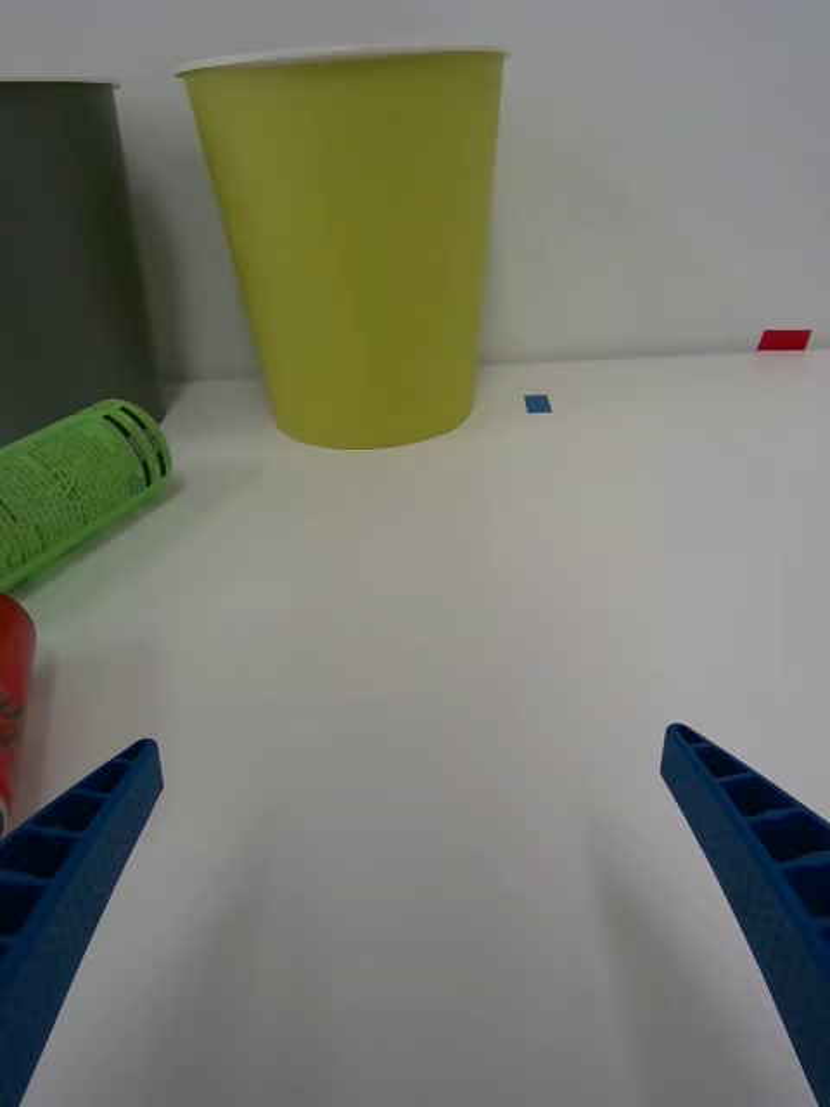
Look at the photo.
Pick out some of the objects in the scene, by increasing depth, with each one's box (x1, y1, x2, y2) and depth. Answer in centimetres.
green can: [0, 400, 171, 593], 35.4 cm
yellow cup: [180, 48, 505, 448], 38.1 cm
dark gray cup: [0, 81, 164, 446], 46.0 cm

